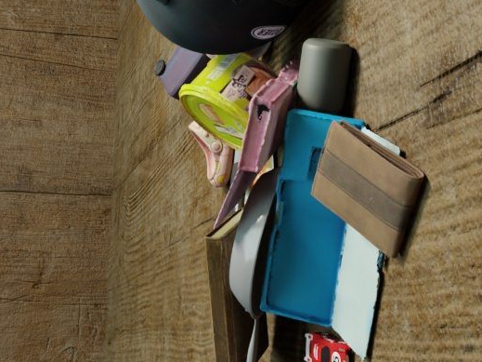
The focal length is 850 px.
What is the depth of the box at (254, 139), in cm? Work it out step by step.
Opposite edges: (295, 61), (210, 234)
Physical size ≈ 24.1 cm
Apparent size = √((295 - 210)² + (234 - 61)²) = 193 px
Distance = focal length · physical size / apparent size = 850 · 24.1 / 193 = 106.1 cm
